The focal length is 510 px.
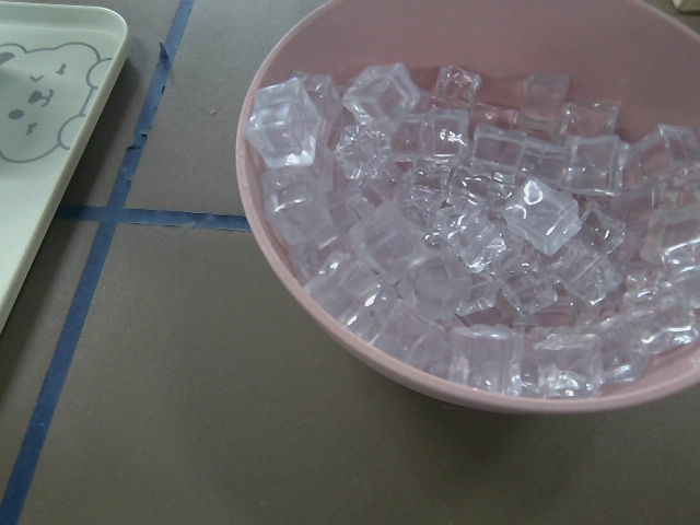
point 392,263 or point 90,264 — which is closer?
point 392,263

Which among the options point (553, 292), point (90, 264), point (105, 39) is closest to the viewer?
point (553, 292)

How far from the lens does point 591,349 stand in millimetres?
184

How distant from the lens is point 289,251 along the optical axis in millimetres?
181

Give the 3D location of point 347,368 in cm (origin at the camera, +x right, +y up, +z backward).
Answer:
(-0.2, -4.9, -24.5)

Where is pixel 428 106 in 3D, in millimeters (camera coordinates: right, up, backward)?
(38, 79, -252)

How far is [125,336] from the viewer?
25.2cm

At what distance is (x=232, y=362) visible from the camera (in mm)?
246

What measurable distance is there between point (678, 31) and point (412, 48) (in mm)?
114

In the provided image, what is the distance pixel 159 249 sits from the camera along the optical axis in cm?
27.5

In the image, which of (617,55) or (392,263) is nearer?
(392,263)

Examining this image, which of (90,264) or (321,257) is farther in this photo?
(90,264)

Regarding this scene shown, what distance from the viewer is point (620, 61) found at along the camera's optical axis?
23.8 cm

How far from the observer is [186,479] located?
8.76 inches

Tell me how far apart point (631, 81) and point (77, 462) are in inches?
12.14

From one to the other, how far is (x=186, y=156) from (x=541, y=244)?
0.679 ft

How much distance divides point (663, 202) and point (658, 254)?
27 millimetres

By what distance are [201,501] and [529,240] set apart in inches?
7.05

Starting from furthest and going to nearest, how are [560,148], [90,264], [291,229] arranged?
[90,264], [560,148], [291,229]

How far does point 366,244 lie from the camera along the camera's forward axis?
8.08 inches

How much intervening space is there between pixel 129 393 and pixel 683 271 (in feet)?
0.80

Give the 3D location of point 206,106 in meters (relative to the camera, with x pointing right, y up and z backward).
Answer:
(-0.091, 0.100, -0.322)

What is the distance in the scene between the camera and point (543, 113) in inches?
9.79
